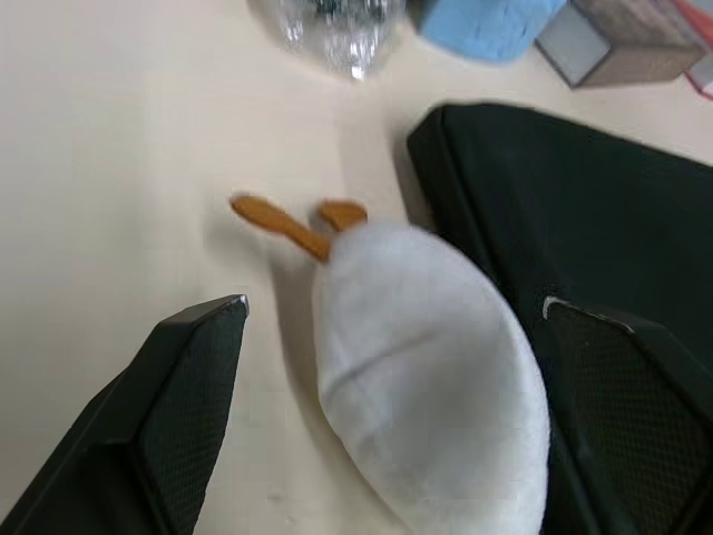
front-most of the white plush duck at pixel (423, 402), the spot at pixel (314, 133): The white plush duck at pixel (423, 402).
